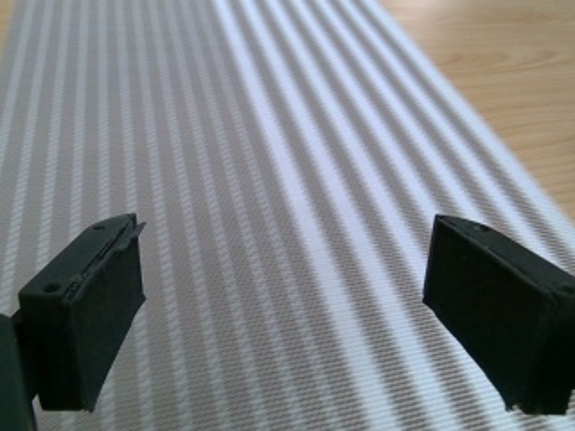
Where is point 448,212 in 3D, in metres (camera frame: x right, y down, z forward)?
(0.083, -0.001, 0.213)

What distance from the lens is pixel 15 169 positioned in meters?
0.180

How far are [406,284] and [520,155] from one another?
135mm

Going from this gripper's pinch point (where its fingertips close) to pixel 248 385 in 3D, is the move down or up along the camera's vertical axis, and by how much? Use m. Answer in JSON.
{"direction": "down", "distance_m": 0.054}

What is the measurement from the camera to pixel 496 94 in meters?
0.294

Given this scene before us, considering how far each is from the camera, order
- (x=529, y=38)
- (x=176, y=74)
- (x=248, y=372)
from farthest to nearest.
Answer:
(x=529, y=38), (x=176, y=74), (x=248, y=372)

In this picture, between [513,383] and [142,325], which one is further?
[142,325]

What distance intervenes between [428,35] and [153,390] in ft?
1.104

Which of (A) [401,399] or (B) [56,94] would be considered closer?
(A) [401,399]

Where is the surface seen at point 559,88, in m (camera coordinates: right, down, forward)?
(0.204, -0.096, 0.313)

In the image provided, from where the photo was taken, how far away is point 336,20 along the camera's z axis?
326 mm

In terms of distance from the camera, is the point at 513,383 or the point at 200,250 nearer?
the point at 513,383

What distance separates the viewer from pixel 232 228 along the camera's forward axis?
182 millimetres

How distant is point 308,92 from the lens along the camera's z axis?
25.8 cm

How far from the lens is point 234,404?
0.136 meters

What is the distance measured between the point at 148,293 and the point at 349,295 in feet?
0.279

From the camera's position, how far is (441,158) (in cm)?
23.9

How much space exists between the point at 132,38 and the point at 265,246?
19.0 cm

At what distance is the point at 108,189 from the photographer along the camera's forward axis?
0.183m

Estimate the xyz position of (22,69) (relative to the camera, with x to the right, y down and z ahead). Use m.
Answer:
(-0.164, -0.091, 0.225)

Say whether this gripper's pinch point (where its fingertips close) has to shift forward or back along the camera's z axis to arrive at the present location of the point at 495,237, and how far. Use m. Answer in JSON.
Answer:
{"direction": "back", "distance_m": 0.027}

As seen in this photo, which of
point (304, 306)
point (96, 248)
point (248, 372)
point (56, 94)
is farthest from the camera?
point (56, 94)

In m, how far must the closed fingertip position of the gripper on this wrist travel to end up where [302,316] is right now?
0.059

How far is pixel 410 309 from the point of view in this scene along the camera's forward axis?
0.173 meters

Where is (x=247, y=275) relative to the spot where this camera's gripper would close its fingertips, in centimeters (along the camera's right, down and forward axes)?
(-1.6, 1.9, 5.4)

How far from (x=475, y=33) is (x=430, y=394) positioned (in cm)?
31.9

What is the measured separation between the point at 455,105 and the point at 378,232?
0.136 meters
